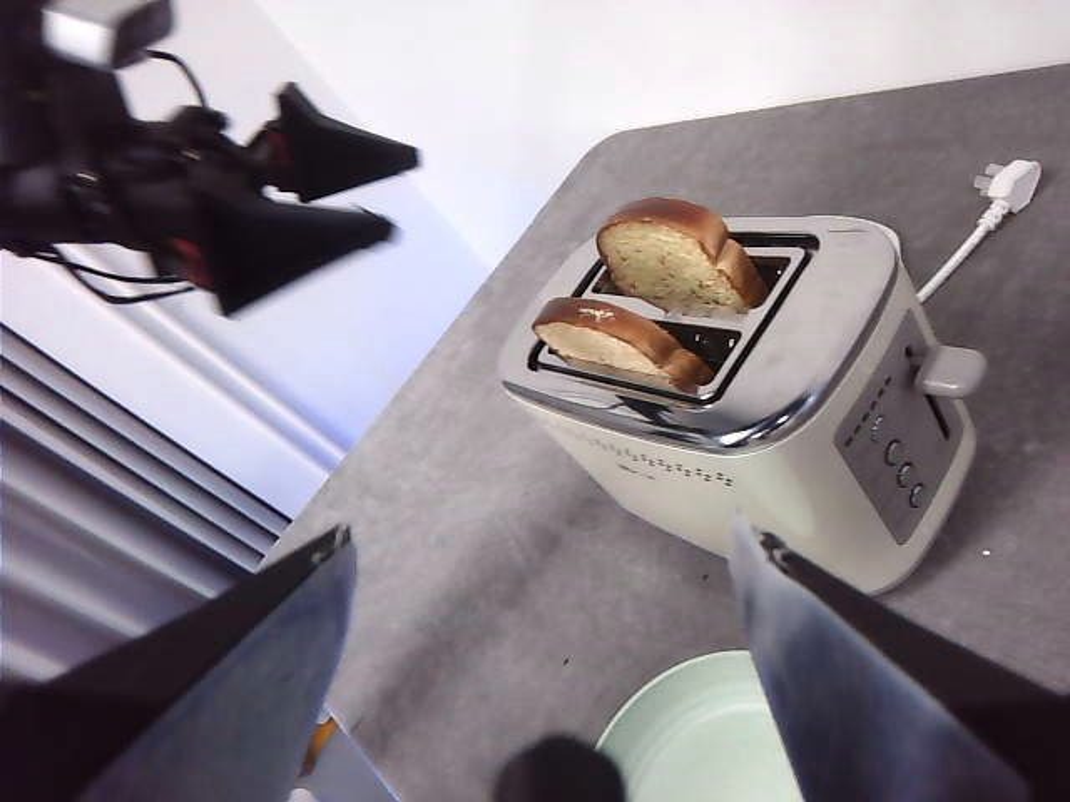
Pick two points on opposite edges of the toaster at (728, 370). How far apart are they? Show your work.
True size ≈ 29.2 cm
Edge pixels: (520, 319), (974, 432)
Apparent size = √((974 − 520)² + (432 − 319)²) = 468 px
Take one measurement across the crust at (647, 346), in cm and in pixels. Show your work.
True size ≈ 10.1 cm
Edge pixels: (544, 308), (710, 370)
Apparent size = √((710 − 544)² + (370 − 308)²) = 177 px
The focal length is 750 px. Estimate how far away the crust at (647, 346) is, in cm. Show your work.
Depth = focal length × true size ÷ apparent size = 750 × 10.1 ÷ 177 = 42.8 cm
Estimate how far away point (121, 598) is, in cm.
150.6
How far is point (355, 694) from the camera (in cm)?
67.6
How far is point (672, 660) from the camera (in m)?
0.513
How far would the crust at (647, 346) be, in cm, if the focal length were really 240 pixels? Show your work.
Depth = focal length × true size ÷ apparent size = 240 × 10.1 ÷ 177 = 13.7 cm
